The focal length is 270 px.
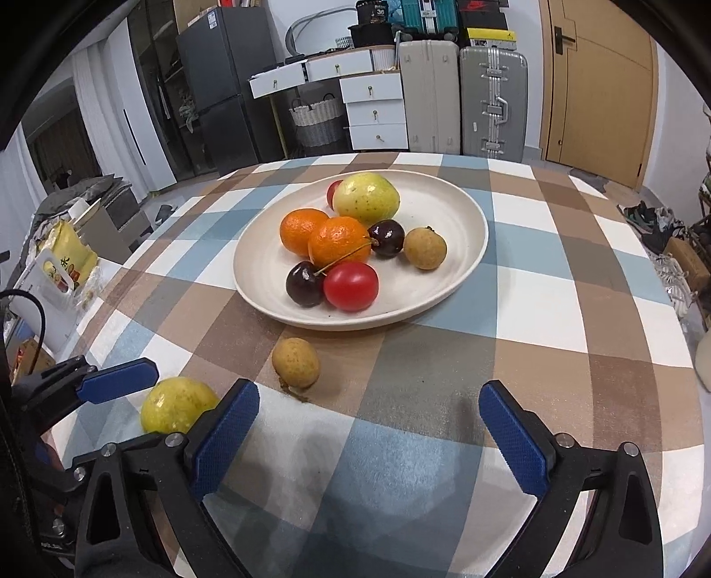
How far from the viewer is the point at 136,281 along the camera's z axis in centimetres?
27.3

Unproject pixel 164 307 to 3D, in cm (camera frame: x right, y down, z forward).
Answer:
(-21.1, -0.1, 22.3)

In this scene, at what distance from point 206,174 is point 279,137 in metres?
1.08

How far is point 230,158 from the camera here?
1829mm

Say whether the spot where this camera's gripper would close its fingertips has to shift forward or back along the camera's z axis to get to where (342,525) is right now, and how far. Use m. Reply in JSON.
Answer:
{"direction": "back", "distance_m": 0.029}

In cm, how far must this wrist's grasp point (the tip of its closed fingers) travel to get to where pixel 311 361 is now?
3.4

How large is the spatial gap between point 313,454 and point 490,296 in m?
0.15

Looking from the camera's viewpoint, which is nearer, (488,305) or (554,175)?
(488,305)

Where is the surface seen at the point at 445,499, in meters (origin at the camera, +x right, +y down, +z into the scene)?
(0.036, 0.091, 0.103)

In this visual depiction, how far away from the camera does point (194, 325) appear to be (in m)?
0.20

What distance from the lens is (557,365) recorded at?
136 millimetres

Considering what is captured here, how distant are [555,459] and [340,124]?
2013mm

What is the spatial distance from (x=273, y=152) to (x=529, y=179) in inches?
82.20

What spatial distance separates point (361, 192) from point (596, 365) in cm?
21.3

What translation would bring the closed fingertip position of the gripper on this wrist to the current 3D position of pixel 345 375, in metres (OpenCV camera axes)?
(-0.015, 0.003, 0.027)

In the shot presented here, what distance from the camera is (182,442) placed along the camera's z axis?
0.06 metres

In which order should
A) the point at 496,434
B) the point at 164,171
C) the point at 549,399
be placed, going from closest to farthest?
the point at 496,434 → the point at 549,399 → the point at 164,171

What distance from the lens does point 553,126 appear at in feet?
4.26

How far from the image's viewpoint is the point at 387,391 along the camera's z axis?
0.15 metres

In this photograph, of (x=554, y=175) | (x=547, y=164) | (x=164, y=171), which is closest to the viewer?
(x=554, y=175)

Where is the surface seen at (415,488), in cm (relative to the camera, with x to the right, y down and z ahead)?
(2.3, 8.7, 10.9)

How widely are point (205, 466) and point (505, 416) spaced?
102 mm

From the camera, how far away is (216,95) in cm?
136.4

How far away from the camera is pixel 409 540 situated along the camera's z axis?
3.60 inches

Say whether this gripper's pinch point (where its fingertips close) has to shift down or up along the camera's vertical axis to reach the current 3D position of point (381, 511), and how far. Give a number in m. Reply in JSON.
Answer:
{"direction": "down", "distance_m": 0.061}

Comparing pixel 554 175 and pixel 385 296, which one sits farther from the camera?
pixel 554 175

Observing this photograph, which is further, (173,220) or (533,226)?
(173,220)
